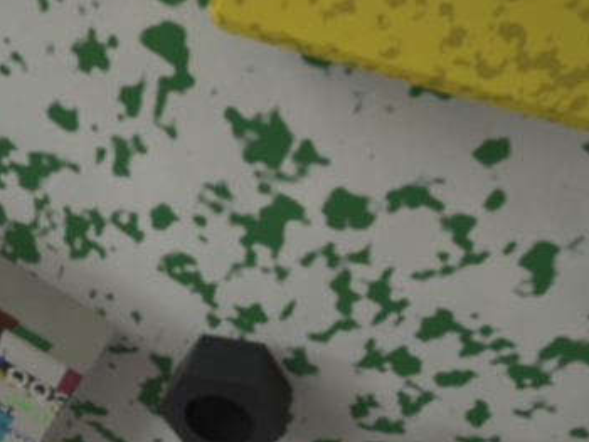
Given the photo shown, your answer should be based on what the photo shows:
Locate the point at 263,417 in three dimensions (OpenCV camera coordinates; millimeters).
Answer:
(-8, 52, 117)

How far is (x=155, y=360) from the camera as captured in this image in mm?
137

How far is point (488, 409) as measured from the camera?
12.8 cm

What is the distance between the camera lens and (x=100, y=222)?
0.385 ft

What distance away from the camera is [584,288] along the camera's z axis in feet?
0.359

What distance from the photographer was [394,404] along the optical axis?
13.2cm

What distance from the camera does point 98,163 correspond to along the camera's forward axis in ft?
0.361

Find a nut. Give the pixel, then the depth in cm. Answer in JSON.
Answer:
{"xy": [221, 417], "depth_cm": 13.3}

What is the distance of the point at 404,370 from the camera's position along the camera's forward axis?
0.413 ft

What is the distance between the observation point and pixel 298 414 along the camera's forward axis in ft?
0.455
